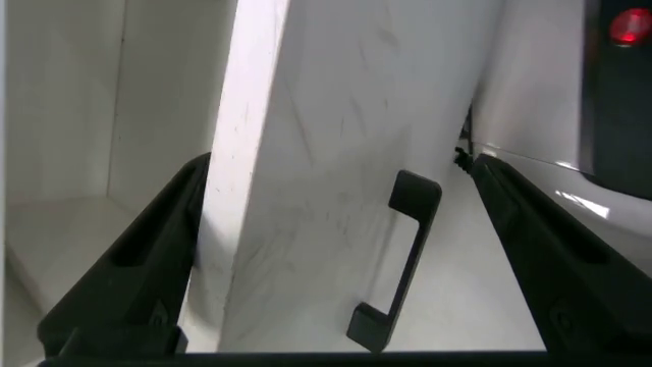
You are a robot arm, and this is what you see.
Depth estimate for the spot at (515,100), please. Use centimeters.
30.6cm.
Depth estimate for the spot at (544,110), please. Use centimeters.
29.7cm.
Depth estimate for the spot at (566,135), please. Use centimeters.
29.2cm.
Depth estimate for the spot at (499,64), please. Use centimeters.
30.8cm.
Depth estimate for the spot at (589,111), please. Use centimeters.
28.0cm.
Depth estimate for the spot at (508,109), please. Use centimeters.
31.1cm.
